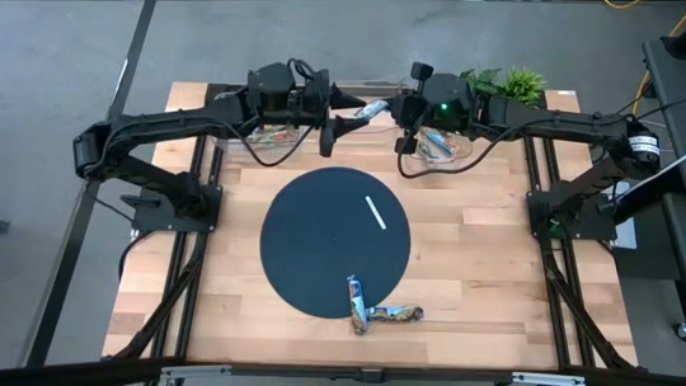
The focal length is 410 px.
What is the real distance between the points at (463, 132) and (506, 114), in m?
0.081
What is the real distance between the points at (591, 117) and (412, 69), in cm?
32.2
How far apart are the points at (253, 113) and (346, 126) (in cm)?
17.6
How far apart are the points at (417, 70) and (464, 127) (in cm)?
14.4
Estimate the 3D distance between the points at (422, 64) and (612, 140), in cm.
34.8
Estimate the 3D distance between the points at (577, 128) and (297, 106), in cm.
48.6
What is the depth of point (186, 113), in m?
0.712
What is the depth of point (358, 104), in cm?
82.4
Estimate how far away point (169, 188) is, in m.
0.862
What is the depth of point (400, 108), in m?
0.733
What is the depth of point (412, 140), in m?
0.804
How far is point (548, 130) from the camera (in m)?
0.678
